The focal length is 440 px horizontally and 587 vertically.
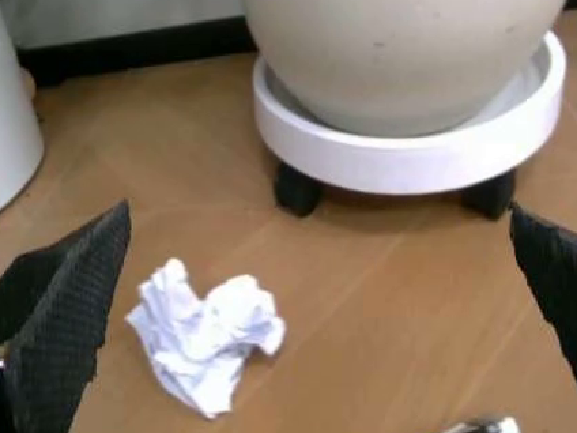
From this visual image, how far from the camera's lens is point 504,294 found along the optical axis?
455mm

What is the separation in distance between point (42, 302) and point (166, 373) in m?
0.359

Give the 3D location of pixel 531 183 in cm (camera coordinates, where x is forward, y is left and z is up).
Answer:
(56.2, -30.5, 3.2)

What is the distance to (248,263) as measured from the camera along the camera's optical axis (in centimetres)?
52.5

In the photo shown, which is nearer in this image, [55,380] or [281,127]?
[55,380]

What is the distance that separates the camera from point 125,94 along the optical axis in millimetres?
882

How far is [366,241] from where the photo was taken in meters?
0.527

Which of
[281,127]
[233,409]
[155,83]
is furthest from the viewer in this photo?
[155,83]

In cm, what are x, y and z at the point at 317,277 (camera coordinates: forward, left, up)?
(49.9, -3.2, -5.1)

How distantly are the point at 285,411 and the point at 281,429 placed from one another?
0.014m

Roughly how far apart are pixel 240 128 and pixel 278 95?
0.176 m

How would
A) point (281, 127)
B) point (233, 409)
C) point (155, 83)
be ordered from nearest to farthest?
1. point (233, 409)
2. point (281, 127)
3. point (155, 83)

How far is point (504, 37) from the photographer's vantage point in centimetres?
41.0

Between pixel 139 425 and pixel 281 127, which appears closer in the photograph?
pixel 139 425

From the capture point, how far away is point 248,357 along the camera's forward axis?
1.435ft

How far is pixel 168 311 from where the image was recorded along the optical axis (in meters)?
0.398

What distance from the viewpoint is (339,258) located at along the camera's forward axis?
515mm

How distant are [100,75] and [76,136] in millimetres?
216

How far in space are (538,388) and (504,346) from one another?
0.039 m

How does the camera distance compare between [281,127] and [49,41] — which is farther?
[49,41]

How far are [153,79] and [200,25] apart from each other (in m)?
0.134

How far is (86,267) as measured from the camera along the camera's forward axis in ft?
0.306

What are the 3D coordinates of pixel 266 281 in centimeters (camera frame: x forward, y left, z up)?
(50.4, 2.6, -5.5)
